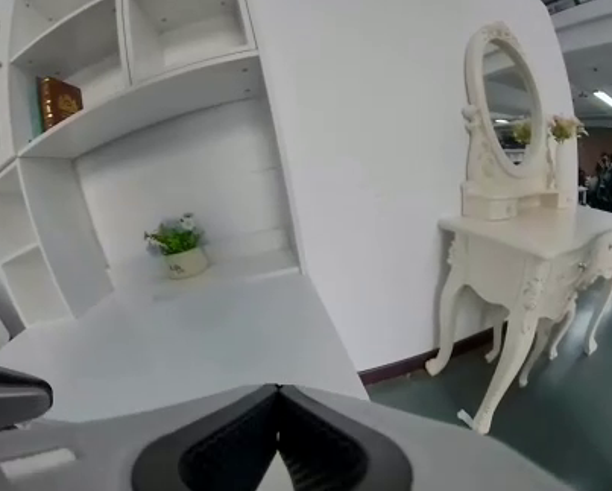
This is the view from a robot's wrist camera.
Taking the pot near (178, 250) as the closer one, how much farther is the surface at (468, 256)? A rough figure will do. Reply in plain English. About 175 mm further away.
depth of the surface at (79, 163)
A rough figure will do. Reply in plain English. Maybe 575 mm.
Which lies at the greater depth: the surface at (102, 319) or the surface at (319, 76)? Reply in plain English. The surface at (319, 76) is the farther one.
